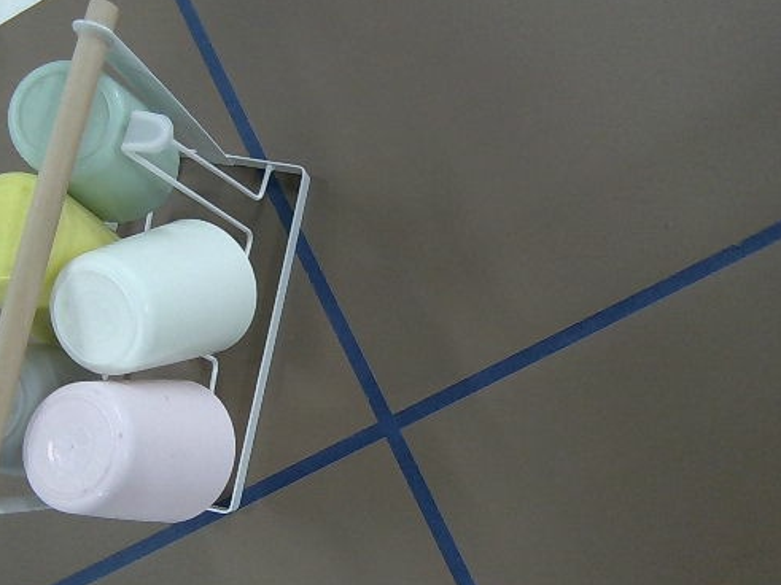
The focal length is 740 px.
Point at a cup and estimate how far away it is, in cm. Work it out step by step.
Location: (140, 449)
Opposite edges: (24, 451), (234, 451)
Size in the image = 234 - 24 = 210 px
Actual size ≈ 10.0 cm
Distance from the camera = focal length × actual size / size in the image = 740 × 10.0 / 210 = 35.2 cm
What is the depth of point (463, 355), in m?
0.459
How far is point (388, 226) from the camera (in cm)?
48.0
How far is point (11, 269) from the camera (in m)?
0.333
